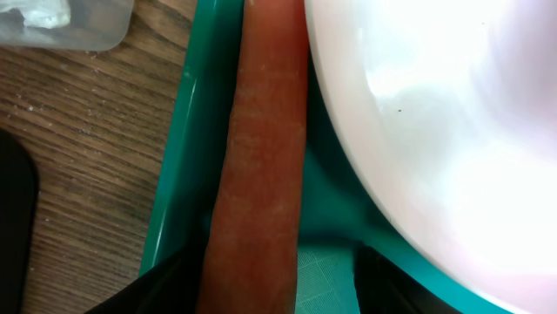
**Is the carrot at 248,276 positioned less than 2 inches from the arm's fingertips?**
yes

